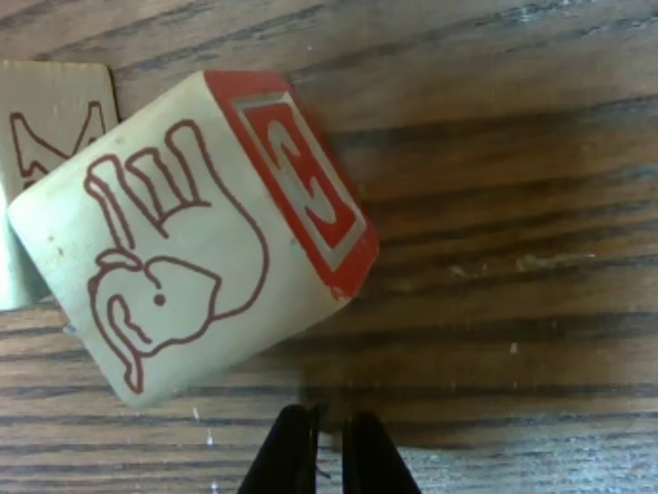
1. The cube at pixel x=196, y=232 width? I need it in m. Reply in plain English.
The width of the cube at pixel x=196, y=232 is 0.038 m.
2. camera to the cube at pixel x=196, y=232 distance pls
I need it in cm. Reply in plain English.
In this image, the depth of the cube at pixel x=196, y=232 is roughly 6.7 cm.
